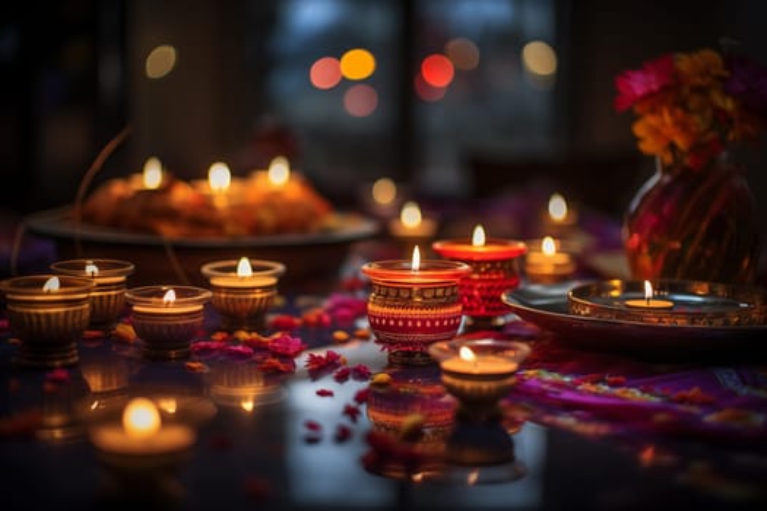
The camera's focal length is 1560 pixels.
the burning diya lamp at (414, 304) width (centimeters): 7.7
width (the glass vase) (centimeters): 11.0
depth of the candle holder at (671, 302) (centimeters): 116.7
more remote of the burning diya lamp at (414, 304) and the glass vase: glass vase
